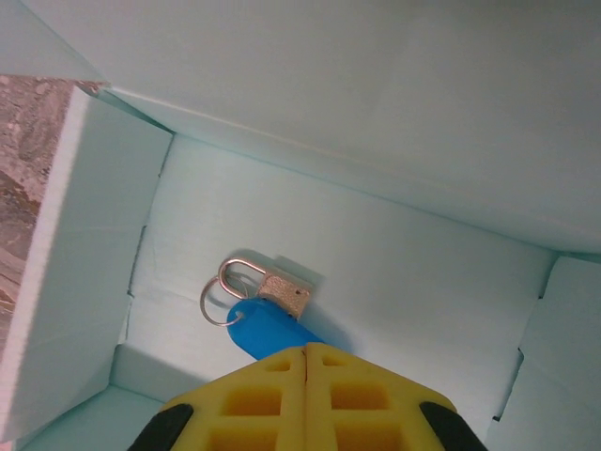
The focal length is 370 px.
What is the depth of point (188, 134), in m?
0.131
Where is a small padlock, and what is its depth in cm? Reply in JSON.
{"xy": [283, 288], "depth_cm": 12.9}
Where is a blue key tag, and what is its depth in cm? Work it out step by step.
Position in the image: (261, 328)
Edge pixels: (253, 355), (287, 312)
Size in the image = √((287 − 253)² + (355 − 312)²) = 55 px
True size ≈ 2.0 cm
Depth = focal length × true size ÷ size in the image = 370 × 2.0 ÷ 55 = 13.5 cm
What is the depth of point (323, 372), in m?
0.075
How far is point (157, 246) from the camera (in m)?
0.135
